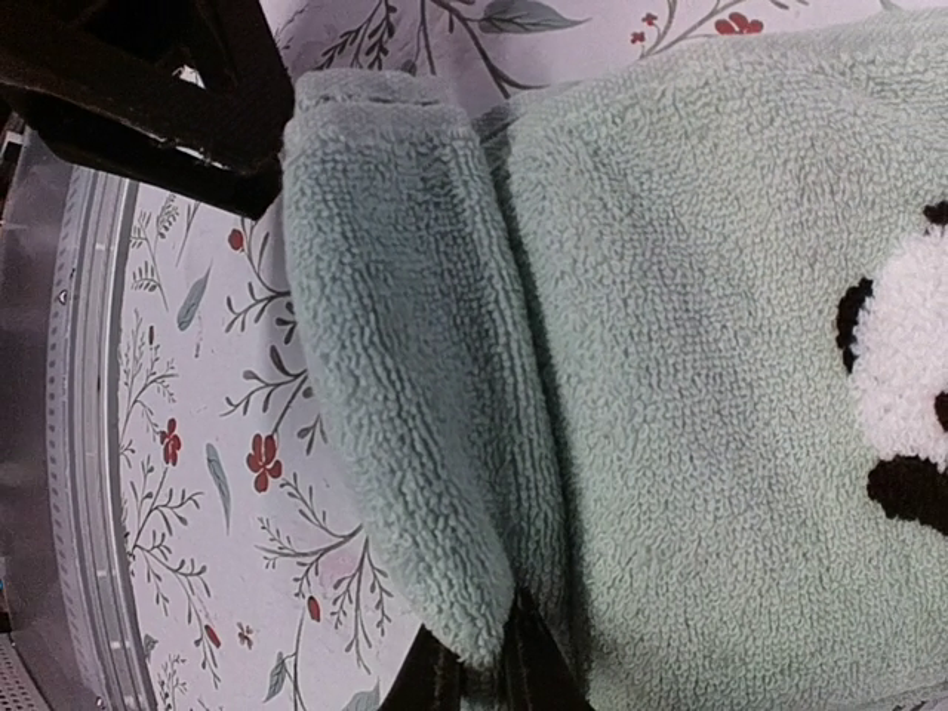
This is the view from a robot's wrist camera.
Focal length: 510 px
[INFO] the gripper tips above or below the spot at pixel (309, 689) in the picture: above
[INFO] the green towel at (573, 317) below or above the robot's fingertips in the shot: above
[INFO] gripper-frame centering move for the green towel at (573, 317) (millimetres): 17 to the right; 53 up
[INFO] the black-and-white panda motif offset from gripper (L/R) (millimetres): 66 to the right
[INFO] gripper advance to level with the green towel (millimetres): 25
